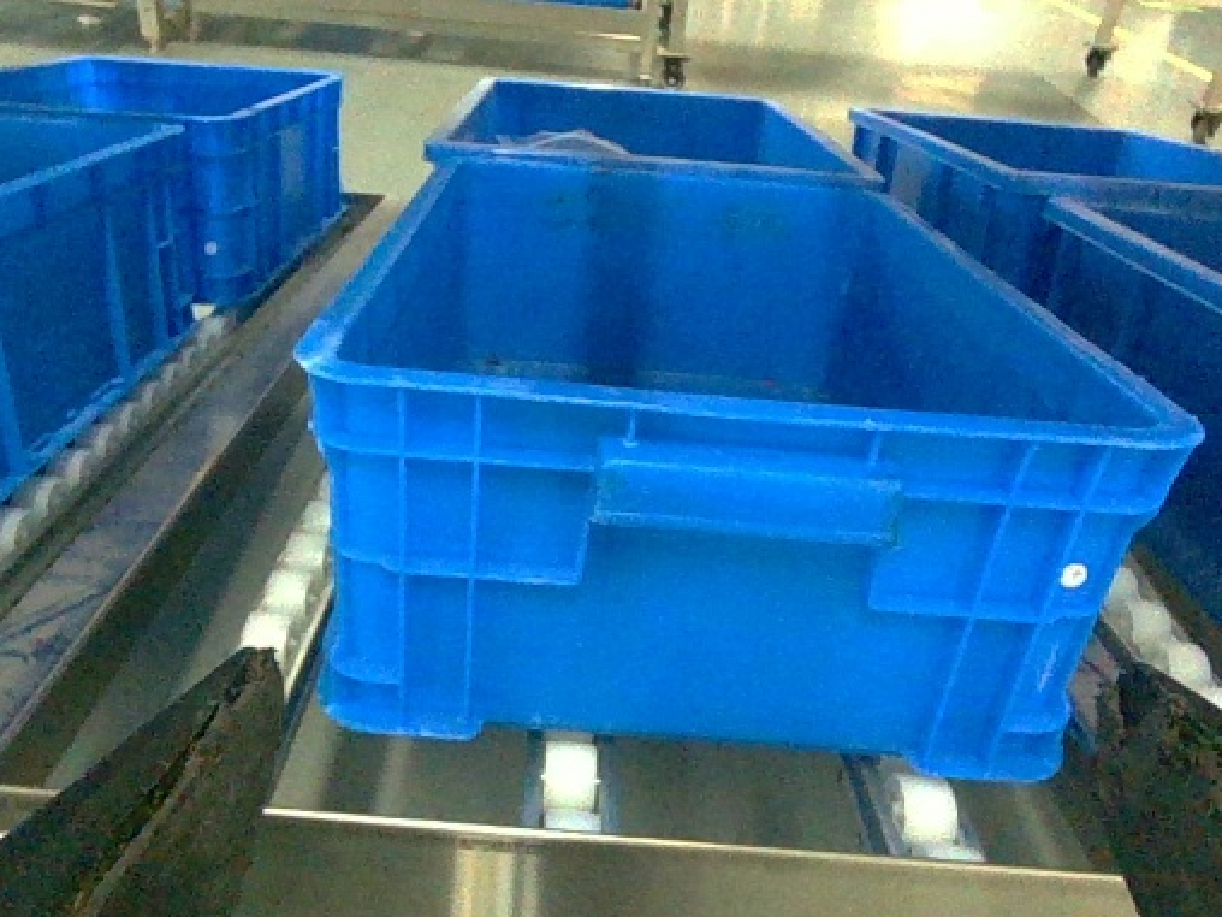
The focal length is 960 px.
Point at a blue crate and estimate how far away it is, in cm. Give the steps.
Position in the image: (633, 511)
Edge pixels: (319, 434), (1164, 497)
Apparent span = √((1164 − 319)² + (497 − 434)²) = 847 px
Physical span ≈ 29.2 cm
Depth = focal length × physical span / apparent span = 960 × 29.2 / 847 = 33.1 cm
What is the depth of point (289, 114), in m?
0.980
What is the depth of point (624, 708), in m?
0.394
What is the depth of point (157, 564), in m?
0.488
